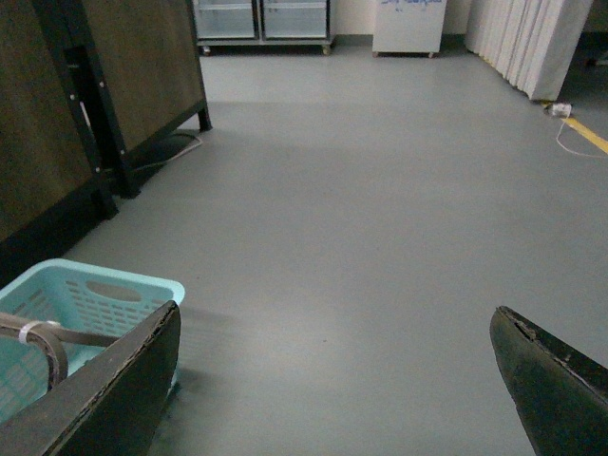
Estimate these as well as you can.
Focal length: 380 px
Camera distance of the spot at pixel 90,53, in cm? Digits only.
101.6
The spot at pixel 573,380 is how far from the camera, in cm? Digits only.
7.2
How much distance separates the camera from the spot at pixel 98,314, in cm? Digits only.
65.6
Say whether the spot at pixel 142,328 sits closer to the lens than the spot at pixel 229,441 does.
yes
